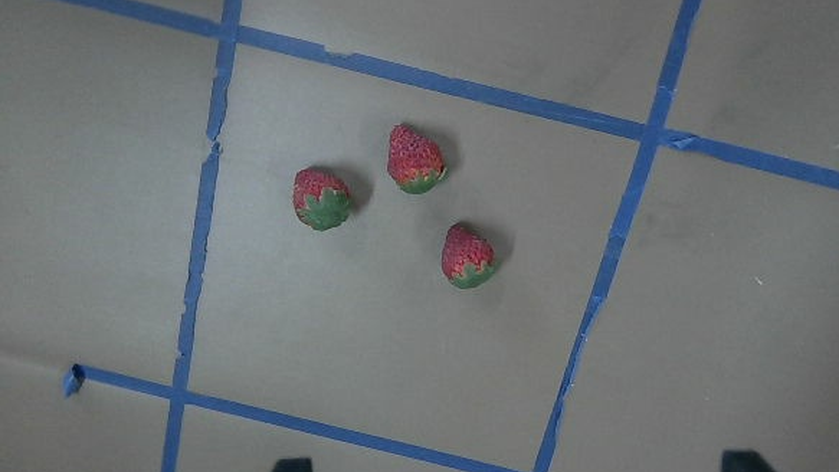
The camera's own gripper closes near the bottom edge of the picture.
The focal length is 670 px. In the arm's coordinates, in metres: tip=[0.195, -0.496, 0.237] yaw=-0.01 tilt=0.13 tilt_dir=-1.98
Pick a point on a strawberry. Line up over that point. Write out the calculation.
Strawberry: pixel (413, 163)
Spot straight below the gripper: (507, 236)
Gap right in the picture ≈ -0.049 m
Gap up in the picture ≈ 0.049 m
Picture right, in the arm's axes = (cos(yaw), sin(yaw)) = (cos(-0.01), sin(-0.01)) = (1.000, -0.010)
Picture up, in the arm's axes = (-sin(yaw), cos(yaw)) = (0.010, 1.000)
Move = gap right × picture right + gap up × picture up = -0.049 × (1.000, -0.010) + 0.049 × (0.010, 1.000) = (-0.049, 0.049) m
New position = tip + move = (0.195, -0.496) + (-0.049, 0.049) = (0.146, -0.447) m
Distance to move = √((-0.049)² + 0.049²) = 0.069 m
Lined up to begin with (within 0.02 m)? 0.069 ≥ 0.02, so no
